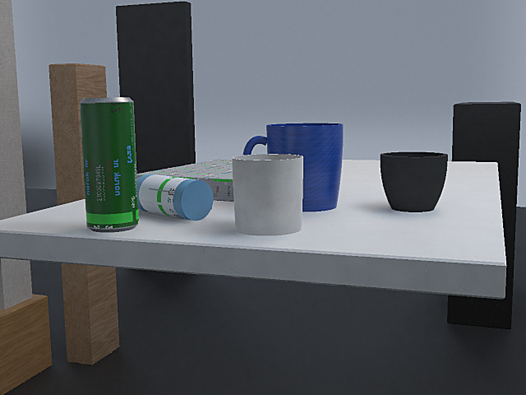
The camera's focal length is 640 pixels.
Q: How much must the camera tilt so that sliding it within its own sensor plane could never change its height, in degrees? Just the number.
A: 81
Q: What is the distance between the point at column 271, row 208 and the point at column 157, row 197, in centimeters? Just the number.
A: 16.1
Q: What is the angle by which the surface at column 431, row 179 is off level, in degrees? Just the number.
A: 82
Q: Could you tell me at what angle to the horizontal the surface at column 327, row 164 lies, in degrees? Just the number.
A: 86
